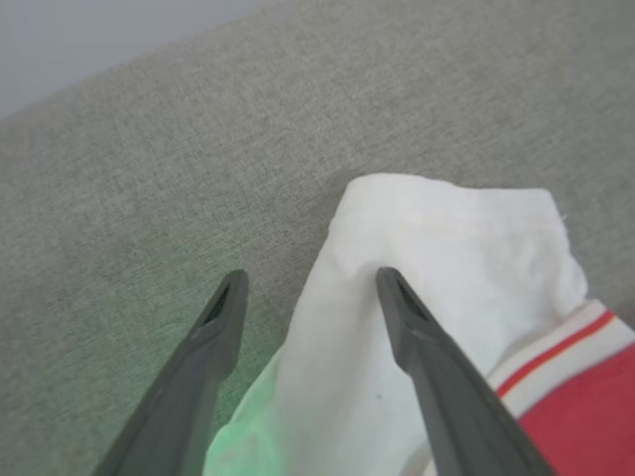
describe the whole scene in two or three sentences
a crumpled piece of fabric with white, mint green and red parts lies on a grey, textured surface. two dark, blurry gripper fingers reach in from the bottom of the view. a paler grey area shows in the top left corner.
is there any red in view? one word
yes
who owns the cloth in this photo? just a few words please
can't tell from the photo
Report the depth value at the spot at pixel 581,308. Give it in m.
0.126 m
